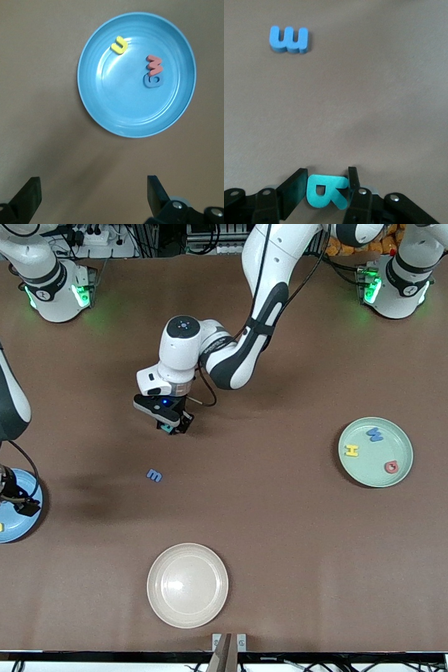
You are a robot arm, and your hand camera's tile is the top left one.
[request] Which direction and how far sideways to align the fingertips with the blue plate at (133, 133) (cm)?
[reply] 5.8 to the right
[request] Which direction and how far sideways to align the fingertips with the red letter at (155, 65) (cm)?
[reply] 9.4 to the right
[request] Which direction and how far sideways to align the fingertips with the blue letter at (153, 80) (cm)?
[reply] 9.4 to the right
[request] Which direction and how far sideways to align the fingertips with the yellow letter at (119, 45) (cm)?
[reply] 3.4 to the right
